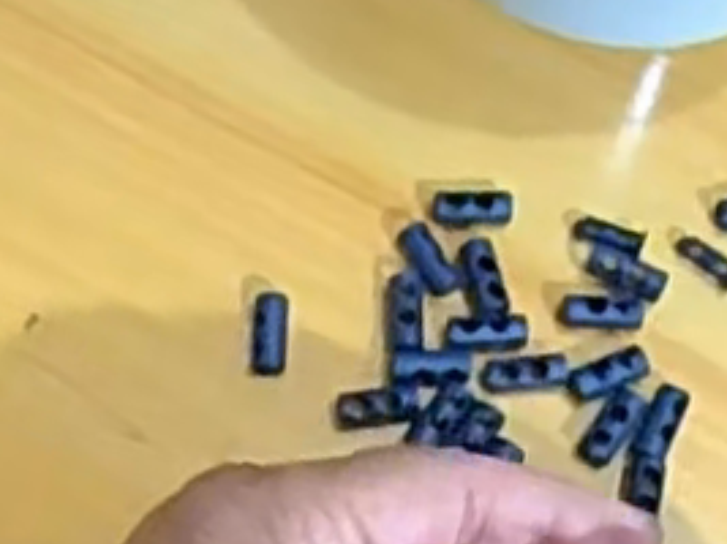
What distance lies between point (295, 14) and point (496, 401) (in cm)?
11.4

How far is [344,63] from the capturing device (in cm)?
41.6

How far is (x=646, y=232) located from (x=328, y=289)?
0.079 metres

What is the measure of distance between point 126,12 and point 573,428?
0.497ft

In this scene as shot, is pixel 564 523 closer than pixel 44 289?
Yes

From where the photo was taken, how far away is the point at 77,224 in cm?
39.1

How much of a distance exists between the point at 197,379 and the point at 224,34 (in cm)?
9.2

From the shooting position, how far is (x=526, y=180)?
407 mm

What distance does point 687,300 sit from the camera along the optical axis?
15.54 inches

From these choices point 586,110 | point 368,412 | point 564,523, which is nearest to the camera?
point 564,523

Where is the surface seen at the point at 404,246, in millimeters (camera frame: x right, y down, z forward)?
(10, -6, 393)

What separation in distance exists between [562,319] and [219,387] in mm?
82

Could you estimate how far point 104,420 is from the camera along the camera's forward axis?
374mm

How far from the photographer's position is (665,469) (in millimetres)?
375

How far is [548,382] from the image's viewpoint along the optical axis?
0.382 m

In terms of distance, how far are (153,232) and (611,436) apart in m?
0.117

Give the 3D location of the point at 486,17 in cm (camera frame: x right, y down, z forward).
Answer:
(3.1, -6.5, 42.8)

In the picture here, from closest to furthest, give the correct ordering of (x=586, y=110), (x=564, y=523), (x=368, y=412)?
1. (x=564, y=523)
2. (x=368, y=412)
3. (x=586, y=110)

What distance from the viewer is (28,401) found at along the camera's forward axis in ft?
1.232

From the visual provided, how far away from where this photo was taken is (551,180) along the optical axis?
16.03 inches

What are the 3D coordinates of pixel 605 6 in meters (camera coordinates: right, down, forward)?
(0.058, -0.063, 0.400)

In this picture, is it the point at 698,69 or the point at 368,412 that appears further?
the point at 698,69

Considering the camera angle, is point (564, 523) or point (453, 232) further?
point (453, 232)
